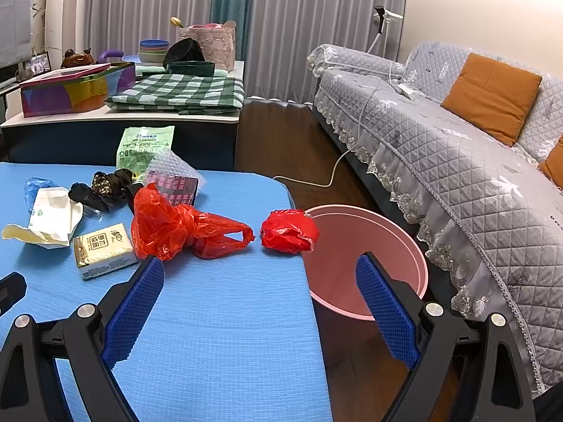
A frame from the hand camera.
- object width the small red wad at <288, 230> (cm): 7
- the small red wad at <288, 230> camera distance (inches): 12
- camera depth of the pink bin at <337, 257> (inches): 20
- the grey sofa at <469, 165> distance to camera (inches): 18
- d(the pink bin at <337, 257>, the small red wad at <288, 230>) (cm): 26
